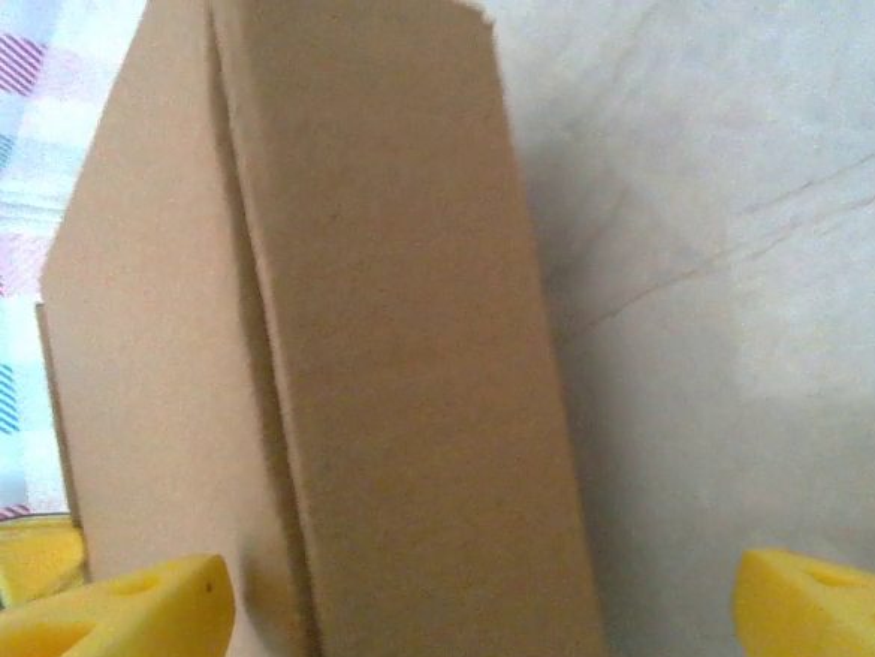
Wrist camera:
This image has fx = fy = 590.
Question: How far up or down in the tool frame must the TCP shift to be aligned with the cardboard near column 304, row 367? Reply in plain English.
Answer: In gripper coordinates, the vertical correction needed to align with the cardboard near column 304, row 367 is 3.2 centimetres up.

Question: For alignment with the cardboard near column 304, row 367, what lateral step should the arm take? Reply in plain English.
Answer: In the left-right direction, the cardboard near column 304, row 367 is displaced from the claw by 2.7 centimetres left.

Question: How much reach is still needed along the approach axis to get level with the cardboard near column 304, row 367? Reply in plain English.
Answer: Moving straight along its axis, the tool tip reaches the level of the cardboard near column 304, row 367 after 1.3 centimetres.

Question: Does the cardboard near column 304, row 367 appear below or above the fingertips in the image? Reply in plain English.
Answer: The cardboard near column 304, row 367 appears above the fingertips in the image.

